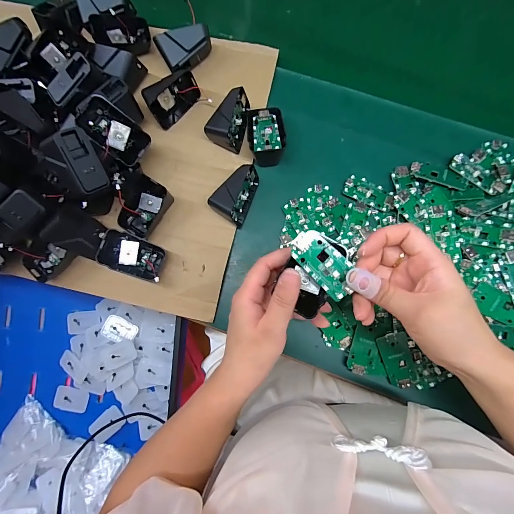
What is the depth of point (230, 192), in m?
0.33
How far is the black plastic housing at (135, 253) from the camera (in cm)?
35.1
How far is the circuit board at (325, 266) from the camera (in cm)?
24.9
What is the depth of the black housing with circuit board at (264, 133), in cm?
36.6
